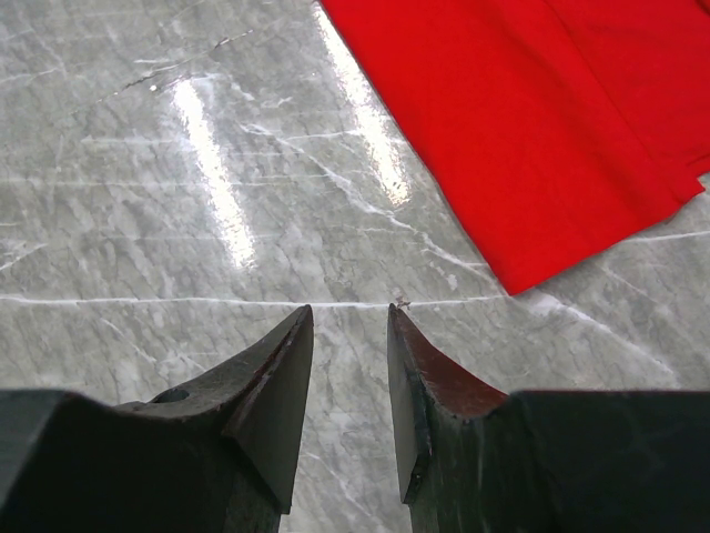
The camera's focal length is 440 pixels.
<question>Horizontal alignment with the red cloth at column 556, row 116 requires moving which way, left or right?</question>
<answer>Right</answer>
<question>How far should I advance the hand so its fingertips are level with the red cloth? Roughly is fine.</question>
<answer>15 centimeters</answer>
